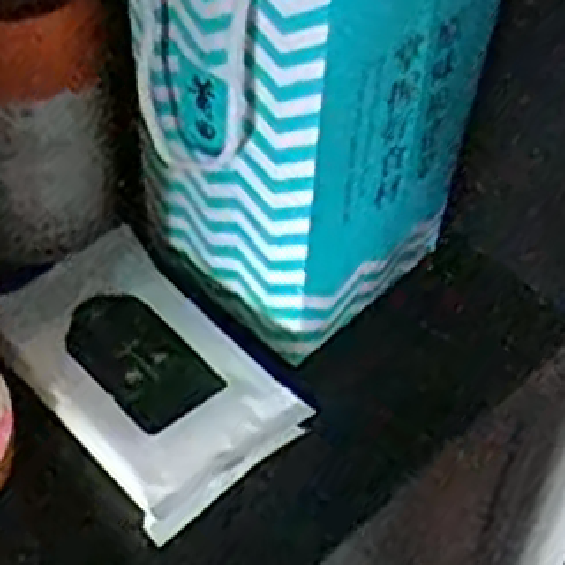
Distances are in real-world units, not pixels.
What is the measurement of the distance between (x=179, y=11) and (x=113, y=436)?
7.44 inches

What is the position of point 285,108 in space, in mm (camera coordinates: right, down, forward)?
(1, -69, 474)

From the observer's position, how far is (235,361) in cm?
55.6

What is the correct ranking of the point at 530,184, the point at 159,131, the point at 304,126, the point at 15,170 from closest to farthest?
the point at 304,126 → the point at 159,131 → the point at 15,170 → the point at 530,184

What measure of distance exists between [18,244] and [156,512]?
175 millimetres

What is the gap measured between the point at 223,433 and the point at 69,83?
17.9 cm

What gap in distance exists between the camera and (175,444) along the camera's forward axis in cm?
53.3

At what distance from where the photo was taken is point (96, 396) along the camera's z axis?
0.55 m

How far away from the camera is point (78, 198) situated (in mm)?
603

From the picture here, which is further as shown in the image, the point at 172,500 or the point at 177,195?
the point at 177,195

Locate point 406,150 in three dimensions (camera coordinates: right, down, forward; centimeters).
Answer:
(5.4, -5.7, 52.1)

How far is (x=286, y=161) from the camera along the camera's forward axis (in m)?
0.49

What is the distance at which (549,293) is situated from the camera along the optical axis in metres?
0.69

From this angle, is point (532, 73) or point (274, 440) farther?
point (532, 73)

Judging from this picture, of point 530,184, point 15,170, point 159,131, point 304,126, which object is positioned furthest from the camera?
point 530,184

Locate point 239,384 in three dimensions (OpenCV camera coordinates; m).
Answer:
(-0.020, 0.046, 0.547)

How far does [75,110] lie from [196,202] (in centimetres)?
7.4

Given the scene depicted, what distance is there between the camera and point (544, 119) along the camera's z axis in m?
0.62

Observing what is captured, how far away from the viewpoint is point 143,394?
0.54 m

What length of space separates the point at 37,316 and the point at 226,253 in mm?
101

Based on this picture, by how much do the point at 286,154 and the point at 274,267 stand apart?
0.244 feet

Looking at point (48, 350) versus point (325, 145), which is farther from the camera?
point (48, 350)

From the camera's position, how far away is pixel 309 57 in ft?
1.47
